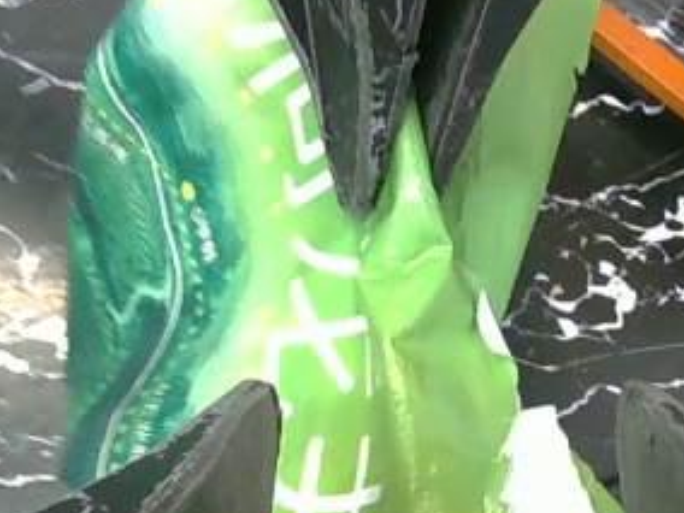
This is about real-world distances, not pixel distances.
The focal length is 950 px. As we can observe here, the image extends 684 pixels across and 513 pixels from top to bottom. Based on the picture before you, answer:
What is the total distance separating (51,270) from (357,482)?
22.9cm

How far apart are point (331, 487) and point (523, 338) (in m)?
0.223

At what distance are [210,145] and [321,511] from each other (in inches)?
3.79

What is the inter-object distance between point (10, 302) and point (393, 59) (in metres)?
0.246

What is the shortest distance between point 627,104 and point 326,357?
293 millimetres

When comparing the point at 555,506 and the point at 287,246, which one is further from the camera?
the point at 287,246

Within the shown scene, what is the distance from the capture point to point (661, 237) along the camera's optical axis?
41.1 centimetres

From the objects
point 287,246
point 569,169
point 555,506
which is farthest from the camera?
point 569,169

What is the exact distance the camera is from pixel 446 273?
17.0 cm

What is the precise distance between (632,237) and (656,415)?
11.87 inches

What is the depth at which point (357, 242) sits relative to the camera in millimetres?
192

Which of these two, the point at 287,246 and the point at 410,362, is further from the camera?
the point at 287,246

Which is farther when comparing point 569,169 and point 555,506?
point 569,169

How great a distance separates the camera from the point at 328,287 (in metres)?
0.196

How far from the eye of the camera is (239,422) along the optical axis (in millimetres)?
128

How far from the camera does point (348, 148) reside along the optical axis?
18.0cm

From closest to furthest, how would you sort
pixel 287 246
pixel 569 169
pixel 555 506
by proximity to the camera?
pixel 555 506
pixel 287 246
pixel 569 169

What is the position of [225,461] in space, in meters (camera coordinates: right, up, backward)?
(-0.014, -0.025, -0.115)

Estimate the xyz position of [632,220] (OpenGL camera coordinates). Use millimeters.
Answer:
(130, 16, -412)

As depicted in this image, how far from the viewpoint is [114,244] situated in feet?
0.900

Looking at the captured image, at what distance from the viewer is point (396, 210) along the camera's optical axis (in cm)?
17.5

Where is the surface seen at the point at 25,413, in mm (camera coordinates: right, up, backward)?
(-112, -56, -352)

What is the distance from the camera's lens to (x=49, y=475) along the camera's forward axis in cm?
34.5
